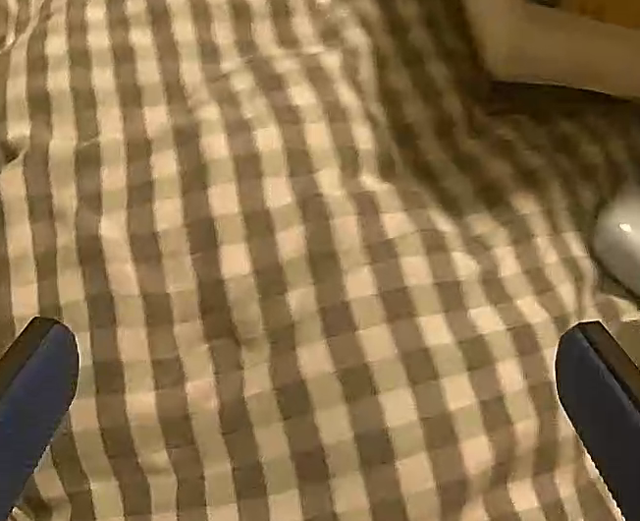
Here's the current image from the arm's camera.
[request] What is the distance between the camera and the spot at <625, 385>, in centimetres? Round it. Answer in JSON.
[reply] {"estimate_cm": 9}
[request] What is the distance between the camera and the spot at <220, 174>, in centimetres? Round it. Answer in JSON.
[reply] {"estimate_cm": 19}
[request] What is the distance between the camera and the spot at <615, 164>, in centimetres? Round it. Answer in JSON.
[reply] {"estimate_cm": 24}
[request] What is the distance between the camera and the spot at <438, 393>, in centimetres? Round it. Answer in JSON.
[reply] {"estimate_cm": 17}
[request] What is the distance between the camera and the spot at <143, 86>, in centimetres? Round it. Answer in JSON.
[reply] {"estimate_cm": 23}
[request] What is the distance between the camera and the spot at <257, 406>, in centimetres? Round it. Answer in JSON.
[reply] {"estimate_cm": 17}
